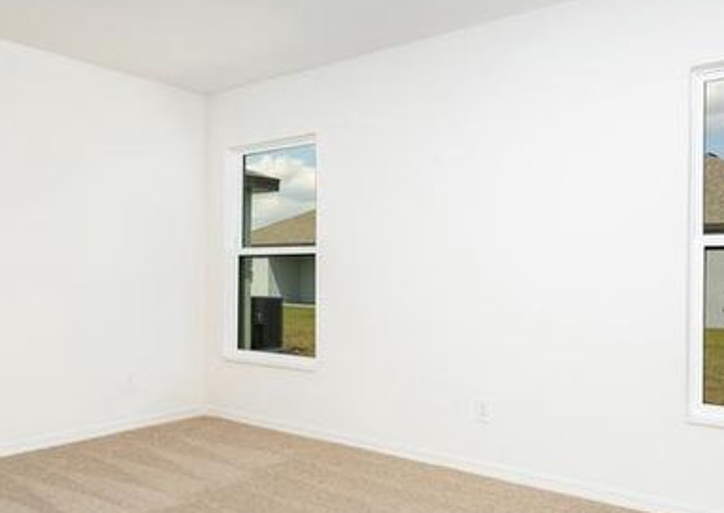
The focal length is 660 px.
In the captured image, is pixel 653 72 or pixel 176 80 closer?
pixel 653 72

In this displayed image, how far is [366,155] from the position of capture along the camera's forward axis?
14.4ft

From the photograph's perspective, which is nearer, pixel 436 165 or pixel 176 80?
pixel 436 165

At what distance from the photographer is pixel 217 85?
515cm

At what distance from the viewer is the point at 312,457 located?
13.4ft

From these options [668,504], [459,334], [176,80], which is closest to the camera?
[668,504]

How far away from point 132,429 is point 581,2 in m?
3.99

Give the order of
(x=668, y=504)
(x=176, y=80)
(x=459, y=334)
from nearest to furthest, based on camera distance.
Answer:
(x=668, y=504) < (x=459, y=334) < (x=176, y=80)

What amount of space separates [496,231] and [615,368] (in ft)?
3.21

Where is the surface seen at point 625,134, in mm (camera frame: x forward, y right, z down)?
(3361, 1307, -604)

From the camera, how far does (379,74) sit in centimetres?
434

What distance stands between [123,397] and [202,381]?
2.41 ft

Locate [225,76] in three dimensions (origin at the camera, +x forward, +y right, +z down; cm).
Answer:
(490, -102, -133)

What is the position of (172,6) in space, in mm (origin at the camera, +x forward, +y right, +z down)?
(3596, -1035, -1352)

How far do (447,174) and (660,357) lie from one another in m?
1.57

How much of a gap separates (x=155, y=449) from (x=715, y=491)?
3.17 metres

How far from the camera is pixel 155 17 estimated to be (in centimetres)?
376

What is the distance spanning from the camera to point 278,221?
514 cm

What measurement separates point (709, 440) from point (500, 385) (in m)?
1.06

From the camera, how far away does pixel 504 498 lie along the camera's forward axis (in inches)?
133

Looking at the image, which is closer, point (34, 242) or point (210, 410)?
point (34, 242)

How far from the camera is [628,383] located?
3.30 metres

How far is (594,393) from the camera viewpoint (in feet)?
11.2
